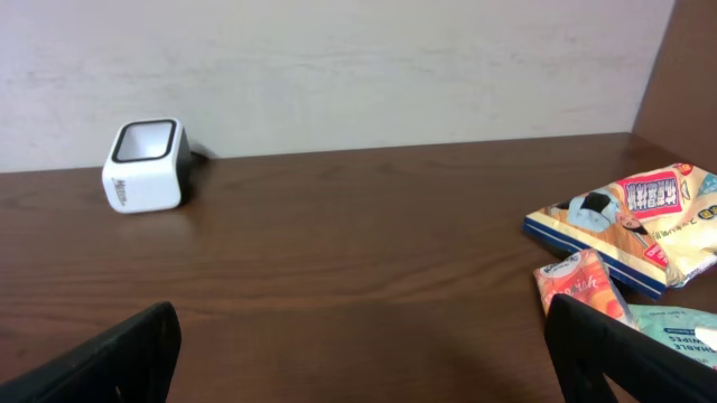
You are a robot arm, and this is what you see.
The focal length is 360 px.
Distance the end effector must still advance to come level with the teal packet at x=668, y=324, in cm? 13.2
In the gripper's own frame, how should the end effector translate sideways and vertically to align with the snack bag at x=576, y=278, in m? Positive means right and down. (+0.182, +0.112)
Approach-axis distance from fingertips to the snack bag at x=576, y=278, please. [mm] 175
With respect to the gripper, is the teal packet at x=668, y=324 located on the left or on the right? right
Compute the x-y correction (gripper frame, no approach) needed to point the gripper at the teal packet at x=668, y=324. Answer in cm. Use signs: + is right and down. (+22.9, +12.1)
